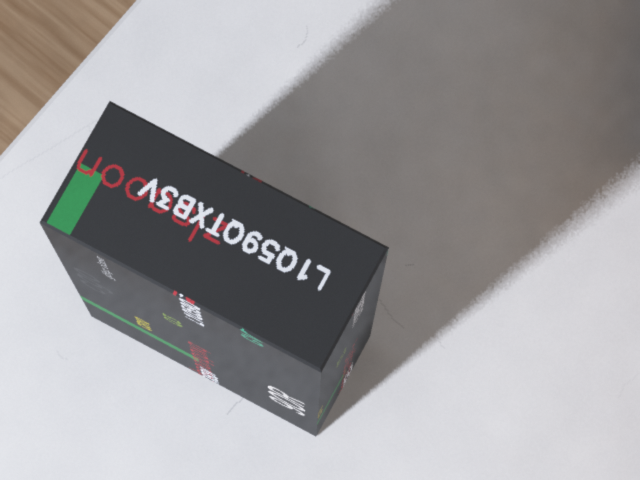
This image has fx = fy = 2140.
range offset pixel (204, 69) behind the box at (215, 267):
16.8 cm
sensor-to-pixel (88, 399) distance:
71.6 cm
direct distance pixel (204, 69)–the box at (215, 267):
18.1 cm
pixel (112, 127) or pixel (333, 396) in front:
pixel (112, 127)
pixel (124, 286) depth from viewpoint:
60.7 cm
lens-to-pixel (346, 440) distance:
71.4 cm
